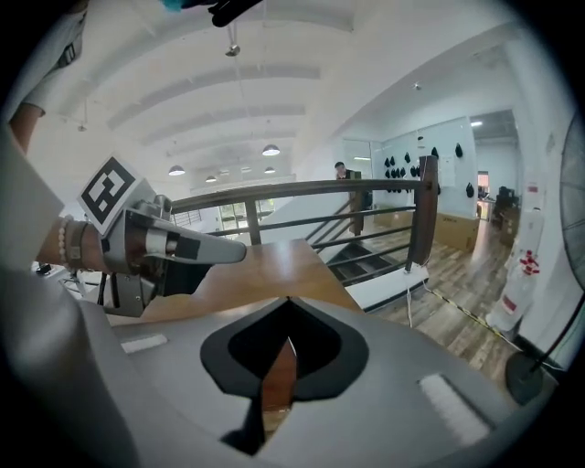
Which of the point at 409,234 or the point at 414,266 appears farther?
the point at 409,234

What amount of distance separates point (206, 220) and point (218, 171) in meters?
2.435

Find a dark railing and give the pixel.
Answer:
[302,196]

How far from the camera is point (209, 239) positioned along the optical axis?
0.125m

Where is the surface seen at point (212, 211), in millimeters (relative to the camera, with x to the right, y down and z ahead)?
(-3505, -879, 5814)

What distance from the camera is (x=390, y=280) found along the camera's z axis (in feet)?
3.686

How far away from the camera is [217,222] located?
19.149 ft

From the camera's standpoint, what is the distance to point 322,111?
8.239 feet

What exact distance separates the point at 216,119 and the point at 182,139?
58.69 inches

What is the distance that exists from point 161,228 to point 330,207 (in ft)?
8.151

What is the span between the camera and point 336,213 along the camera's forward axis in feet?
7.815

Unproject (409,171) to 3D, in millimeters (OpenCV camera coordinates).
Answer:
(2827, -1407, 2515)

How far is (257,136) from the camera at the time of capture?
14.488ft

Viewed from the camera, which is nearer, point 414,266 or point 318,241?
point 414,266

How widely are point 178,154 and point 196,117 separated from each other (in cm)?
214.3

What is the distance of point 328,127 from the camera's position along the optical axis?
2474mm

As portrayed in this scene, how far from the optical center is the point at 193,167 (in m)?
5.252
